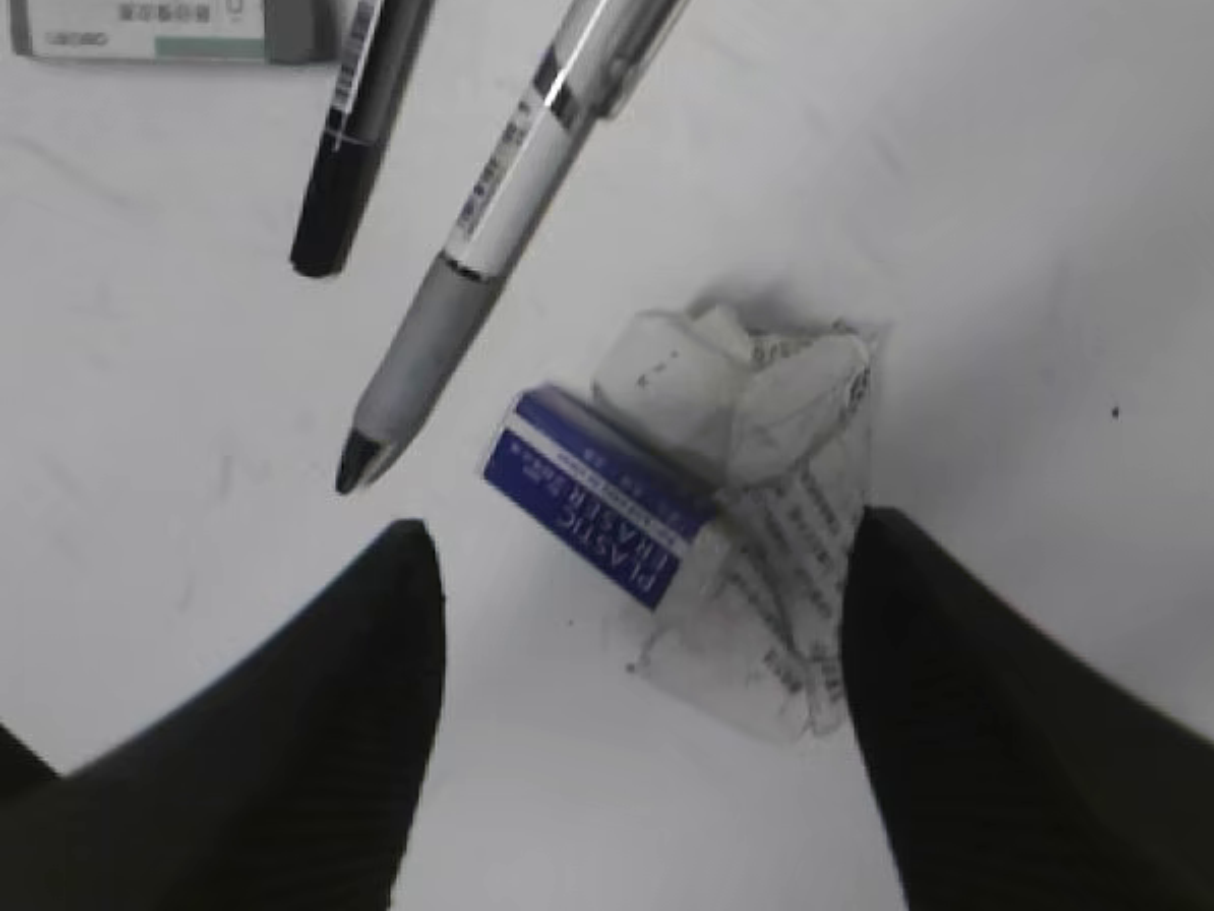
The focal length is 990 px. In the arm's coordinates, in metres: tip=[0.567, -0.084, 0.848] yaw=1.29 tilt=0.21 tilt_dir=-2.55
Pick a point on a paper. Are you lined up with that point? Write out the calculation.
Paper: pixel (783, 464)
Where the gripper would land: (697, 418)
Offset right in the image ≈ 0.017 m
Offset up in the image ≈ 0.000 m
Image right, in the arm's axes = (cos(yaw), sin(yaw)) = (cos(1.29), sin(1.29)) = (0.277, 0.961)
Image up, in the arm's axes = (-sin(yaw), cos(yaw)) = (-0.961, 0.277)
Move = offset right × image right + offset up × image up = 0.017 × (0.277, 0.961) + 0.000 × (-0.961, 0.277) = (0.005, 0.016) m
New position = tip + move = (0.567, -0.084) + (0.005, 0.016) = (0.572, -0.068) m
Length of the move = √(0.005² + 0.016²) = 0.017 m
Lined up (within 0.02 m)? 0.017 < 0.02, so yes
